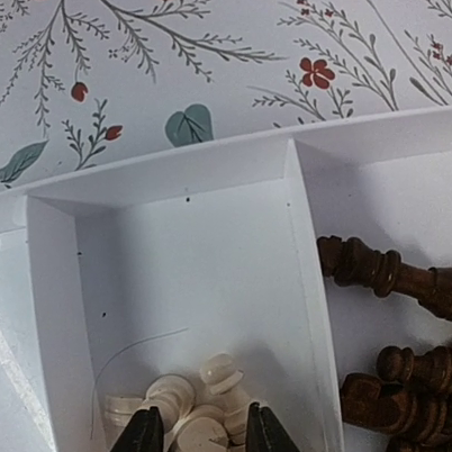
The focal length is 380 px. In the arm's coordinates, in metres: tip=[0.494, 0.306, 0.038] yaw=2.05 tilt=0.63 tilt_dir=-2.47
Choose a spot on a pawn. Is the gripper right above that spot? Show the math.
Pawn: at (171, 394)
Spot straight below the gripper: (202, 422)
Error right in the image ≈ -0.012 m
Error up in the image ≈ 0.004 m
Image right, in the arm's axes = (cos(yaw), sin(yaw)) = (cos(2.05), sin(2.05)) = (-0.461, 0.887)
Image up, in the arm's axes = (-sin(yaw), cos(yaw)) = (-0.887, -0.461)
Move = error right * image right + error up * image up = -0.012 * (-0.461, 0.887) + 0.004 * (-0.887, -0.461) = (0.002, -0.012) m
Target = tip + move = (0.494, 0.306) + (0.002, -0.012) = (0.496, 0.294) m
Distance to move = sqrt(0.002^2 + (-0.012)^2) = 0.012 m
Lined up (within 0.02 m)? 0.012 < 0.02, so yes
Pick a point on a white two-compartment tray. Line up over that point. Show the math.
White two-compartment tray: at (17, 306)
Spot straight below the gripper: (202, 422)
Error right in the image ≈ -0.076 m
Error up in the image ≈ 0.031 m
Image right, in the arm's axes = (cos(yaw), sin(yaw)) = (cos(2.05), sin(2.05)) = (-0.461, 0.887)
Image up, in the arm's axes = (-sin(yaw), cos(yaw)) = (-0.887, -0.461)
Move = error right * image right + error up * image up = -0.076 * (-0.461, 0.887) + 0.031 * (-0.887, -0.461) = (0.008, -0.082) m
Target = tip + move = (0.494, 0.306) + (0.008, -0.082) = (0.502, 0.224) m
Distance to move = sqrt(0.008^2 + (-0.082)^2) = 0.082 m
Lined up already (within 0.02 m)? 0.082 >= 0.02, so no
